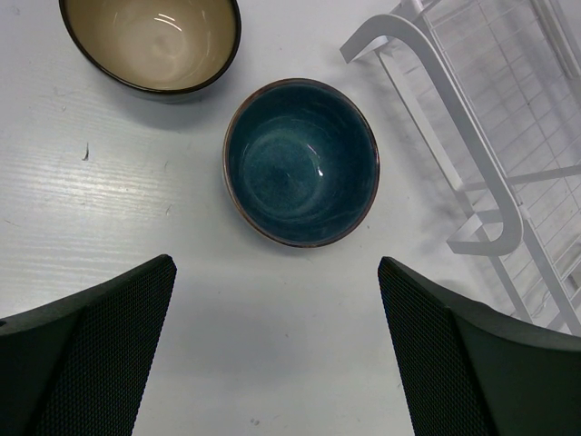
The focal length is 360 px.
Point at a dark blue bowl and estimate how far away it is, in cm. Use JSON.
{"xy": [301, 156], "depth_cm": 35.2}
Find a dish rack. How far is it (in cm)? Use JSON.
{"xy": [491, 102], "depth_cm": 46.4}
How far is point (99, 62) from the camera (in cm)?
26.4
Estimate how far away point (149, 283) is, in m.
0.124
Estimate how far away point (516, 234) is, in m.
0.265
